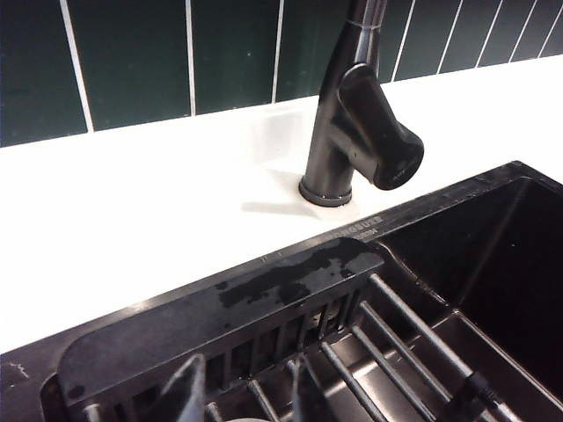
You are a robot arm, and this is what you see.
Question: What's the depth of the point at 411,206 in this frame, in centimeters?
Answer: 35.4 cm

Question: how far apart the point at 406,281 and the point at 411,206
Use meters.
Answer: 0.084 m

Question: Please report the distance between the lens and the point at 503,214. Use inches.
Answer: 17.1 in

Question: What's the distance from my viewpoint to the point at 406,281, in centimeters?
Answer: 39.4 cm

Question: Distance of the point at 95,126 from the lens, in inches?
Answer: 11.3 in

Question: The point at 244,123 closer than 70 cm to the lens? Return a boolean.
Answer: true

